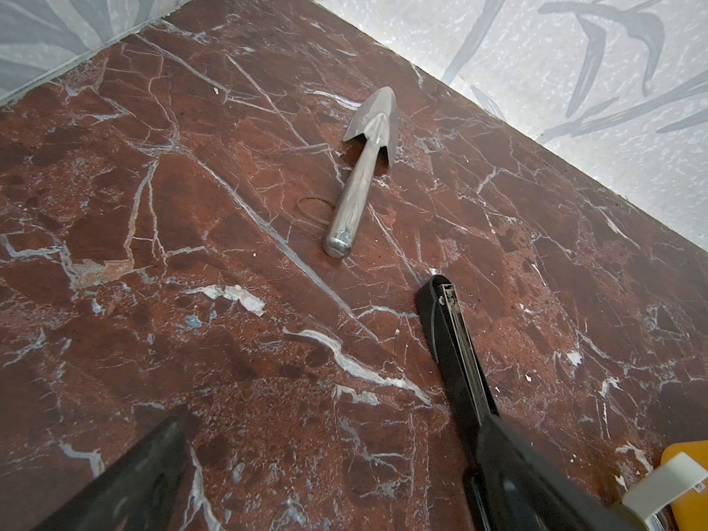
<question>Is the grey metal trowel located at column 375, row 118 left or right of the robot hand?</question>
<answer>Looks like right.</answer>
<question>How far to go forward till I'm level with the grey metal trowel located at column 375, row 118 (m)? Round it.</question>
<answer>Estimated 0.31 meters.</answer>
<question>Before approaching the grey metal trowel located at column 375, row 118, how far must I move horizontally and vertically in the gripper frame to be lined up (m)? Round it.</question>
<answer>Go 0.05 meters to the right and 0.07 meters up.</answer>
